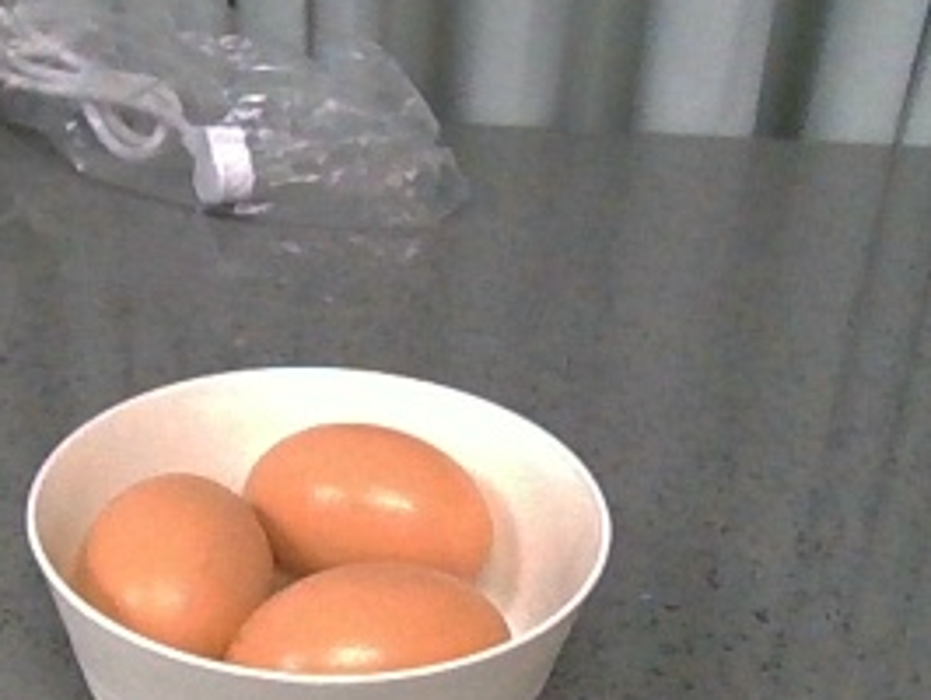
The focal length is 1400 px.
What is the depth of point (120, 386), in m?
0.43
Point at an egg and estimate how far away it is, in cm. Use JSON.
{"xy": [355, 621], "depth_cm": 25.6}
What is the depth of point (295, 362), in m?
0.45
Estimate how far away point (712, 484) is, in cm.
38.6
